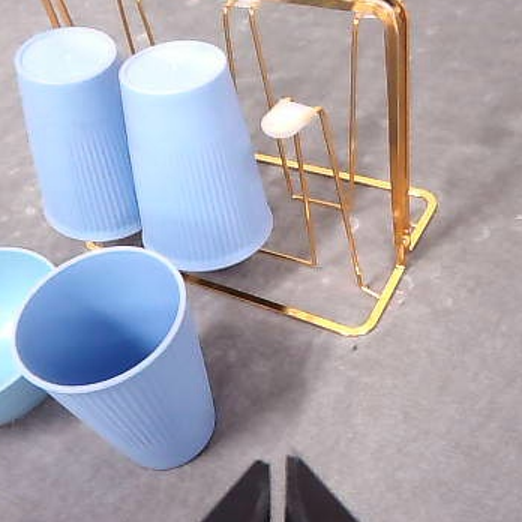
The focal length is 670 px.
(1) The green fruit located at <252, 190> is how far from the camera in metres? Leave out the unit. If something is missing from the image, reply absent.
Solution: absent
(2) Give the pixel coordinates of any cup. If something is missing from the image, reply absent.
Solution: <120, 356>
